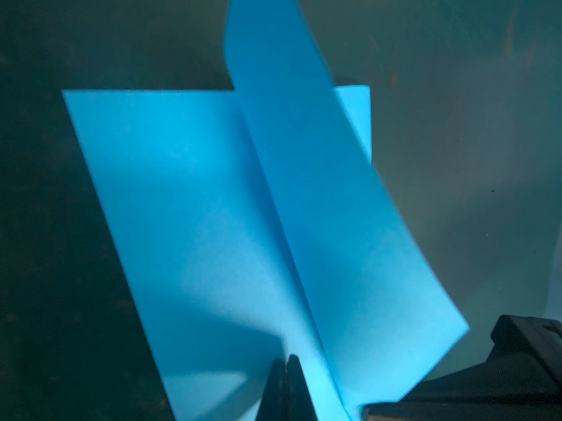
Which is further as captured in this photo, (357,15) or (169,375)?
(357,15)

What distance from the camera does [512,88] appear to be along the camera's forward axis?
7.11 inches

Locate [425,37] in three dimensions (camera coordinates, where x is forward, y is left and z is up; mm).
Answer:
(117, -71, 79)

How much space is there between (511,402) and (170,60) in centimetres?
18.0

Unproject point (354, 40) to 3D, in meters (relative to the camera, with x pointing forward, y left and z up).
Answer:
(0.094, -0.029, 0.062)

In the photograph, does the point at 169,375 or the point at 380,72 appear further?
the point at 380,72

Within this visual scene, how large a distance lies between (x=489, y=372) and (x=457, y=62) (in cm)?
15.4

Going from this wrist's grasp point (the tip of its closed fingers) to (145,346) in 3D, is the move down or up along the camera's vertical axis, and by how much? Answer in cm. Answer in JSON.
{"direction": "up", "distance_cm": 1.7}

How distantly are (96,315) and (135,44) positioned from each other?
0.065m

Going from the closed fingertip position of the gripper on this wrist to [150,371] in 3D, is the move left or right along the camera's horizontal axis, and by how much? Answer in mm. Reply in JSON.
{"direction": "left", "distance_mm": 40}

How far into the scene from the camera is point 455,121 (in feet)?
0.468

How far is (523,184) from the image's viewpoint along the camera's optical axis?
0.748 feet

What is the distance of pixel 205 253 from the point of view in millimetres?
72

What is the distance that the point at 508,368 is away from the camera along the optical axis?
0.355ft

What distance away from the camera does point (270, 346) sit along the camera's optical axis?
89mm

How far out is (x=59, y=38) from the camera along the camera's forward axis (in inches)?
2.11

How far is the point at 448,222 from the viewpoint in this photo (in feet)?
0.511

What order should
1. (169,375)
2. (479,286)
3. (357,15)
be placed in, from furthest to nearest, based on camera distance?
1. (479,286)
2. (357,15)
3. (169,375)

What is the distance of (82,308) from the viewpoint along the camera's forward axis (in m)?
0.060

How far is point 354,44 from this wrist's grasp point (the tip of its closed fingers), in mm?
119

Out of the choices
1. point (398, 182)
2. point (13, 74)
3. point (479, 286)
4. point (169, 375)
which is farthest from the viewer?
point (479, 286)

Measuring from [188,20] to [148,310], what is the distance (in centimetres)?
7.5

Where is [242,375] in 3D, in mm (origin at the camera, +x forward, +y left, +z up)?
(84, 14, -56)

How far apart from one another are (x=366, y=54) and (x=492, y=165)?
156 millimetres

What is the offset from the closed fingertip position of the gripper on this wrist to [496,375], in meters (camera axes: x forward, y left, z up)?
(0.015, -0.102, -0.019)
